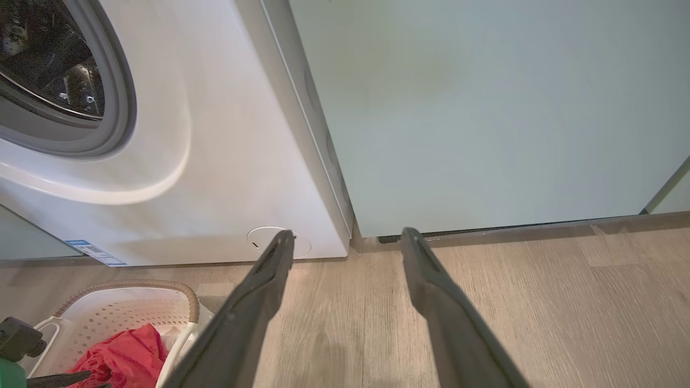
Depth reading at the spot at pixel x=70, y=131? I need it in inches.
Answer:
13.3 inches.
How far into the scene is the spot at pixel x=426, y=228, counting from the camera? I need it in inches.
Answer:
16.0 inches.
Estimate the camera's range to the spot at pixel x=600, y=87. I need it in inches.
Answer:
8.9 inches.
How far are the spot at pixel x=476, y=272 and the spot at pixel x=426, y=228 from each other? I need it in inches.
Answer:
5.0 inches.
Estimate the camera's range to the spot at pixel x=325, y=298. I need it in inches.
Answer:
18.4 inches.
What's the z-distance of the spot at pixel x=476, y=272 from the camera? I need it in inches.
Answer:
17.3 inches.
